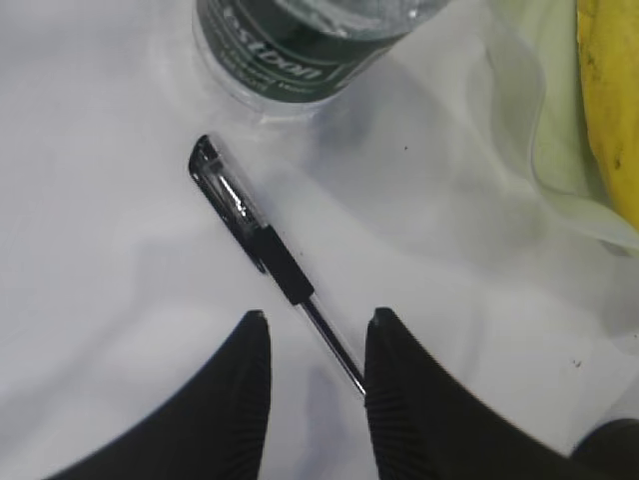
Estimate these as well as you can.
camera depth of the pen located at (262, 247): 7.0 inches.
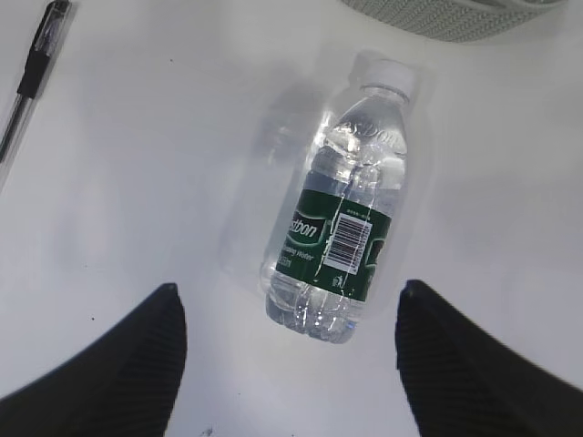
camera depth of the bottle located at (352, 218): 10.1 inches.
